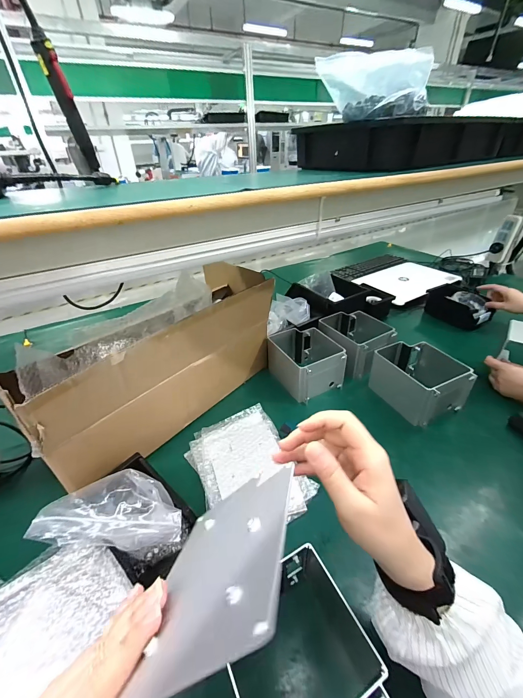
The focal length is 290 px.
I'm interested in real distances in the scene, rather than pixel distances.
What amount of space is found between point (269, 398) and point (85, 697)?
1.857ft

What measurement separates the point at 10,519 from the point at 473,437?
2.768 feet

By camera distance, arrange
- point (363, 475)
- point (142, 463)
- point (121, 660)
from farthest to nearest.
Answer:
point (142, 463) > point (363, 475) > point (121, 660)

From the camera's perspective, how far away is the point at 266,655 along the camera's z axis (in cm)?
35.7

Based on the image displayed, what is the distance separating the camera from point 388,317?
3.243ft

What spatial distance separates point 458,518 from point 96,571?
1.772 ft

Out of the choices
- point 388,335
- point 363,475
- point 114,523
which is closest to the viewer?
point 363,475

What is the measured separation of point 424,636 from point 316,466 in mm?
171

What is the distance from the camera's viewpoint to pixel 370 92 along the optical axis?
0.49 meters

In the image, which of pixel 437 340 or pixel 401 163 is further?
pixel 437 340

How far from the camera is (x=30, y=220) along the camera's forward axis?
0.28 m

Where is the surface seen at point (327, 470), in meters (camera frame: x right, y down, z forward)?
(0.050, 0.092, 0.223)

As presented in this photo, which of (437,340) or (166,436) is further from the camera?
(437,340)

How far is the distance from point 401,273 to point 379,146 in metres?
0.73

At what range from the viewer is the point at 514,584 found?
15.20 inches

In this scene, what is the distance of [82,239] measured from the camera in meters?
0.38

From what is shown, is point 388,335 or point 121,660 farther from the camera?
point 388,335

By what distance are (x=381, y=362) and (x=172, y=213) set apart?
0.52m

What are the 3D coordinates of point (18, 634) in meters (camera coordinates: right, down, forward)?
(-0.293, 0.345, 0.354)

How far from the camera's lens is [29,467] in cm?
54.9

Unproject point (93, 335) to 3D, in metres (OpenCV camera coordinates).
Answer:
(-0.302, -0.024, 0.527)

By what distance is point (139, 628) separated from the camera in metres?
0.17

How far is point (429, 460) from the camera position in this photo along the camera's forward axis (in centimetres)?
54.2
